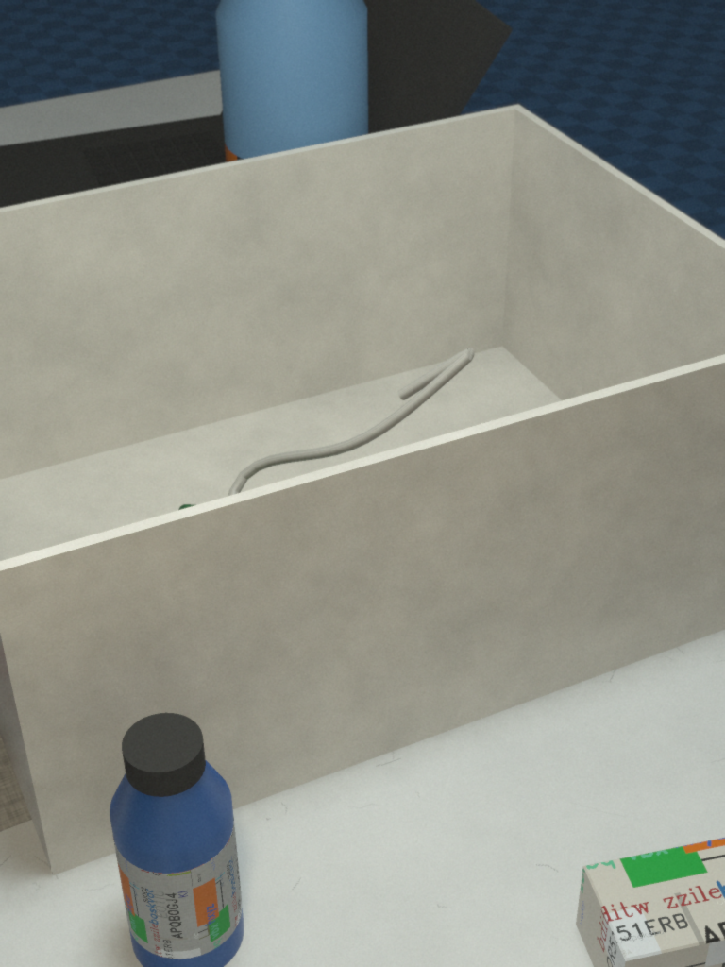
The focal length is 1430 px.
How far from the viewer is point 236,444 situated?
0.876 meters

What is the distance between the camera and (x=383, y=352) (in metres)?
0.925

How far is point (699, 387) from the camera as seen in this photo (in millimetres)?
632

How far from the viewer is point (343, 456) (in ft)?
2.836

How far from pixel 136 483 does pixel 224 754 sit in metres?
0.260

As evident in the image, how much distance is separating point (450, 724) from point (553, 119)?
2.674 metres

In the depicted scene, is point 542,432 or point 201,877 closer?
point 201,877

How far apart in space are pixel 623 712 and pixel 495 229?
1.151ft

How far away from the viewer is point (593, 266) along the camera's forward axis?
0.834 metres

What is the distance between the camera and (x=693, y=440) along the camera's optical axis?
64.9 cm

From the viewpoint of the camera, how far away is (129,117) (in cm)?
130.6

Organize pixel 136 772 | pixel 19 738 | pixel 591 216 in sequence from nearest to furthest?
pixel 136 772
pixel 19 738
pixel 591 216

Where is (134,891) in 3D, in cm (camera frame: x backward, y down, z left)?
(-55.1, 15.7, 8.8)

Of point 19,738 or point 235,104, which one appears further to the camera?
point 235,104

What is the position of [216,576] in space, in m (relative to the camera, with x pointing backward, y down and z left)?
(-0.567, 0.037, 0.058)

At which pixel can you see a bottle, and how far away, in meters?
(177, 847), 0.530 meters

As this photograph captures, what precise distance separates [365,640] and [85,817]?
14.1 centimetres

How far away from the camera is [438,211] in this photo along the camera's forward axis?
2.898 ft
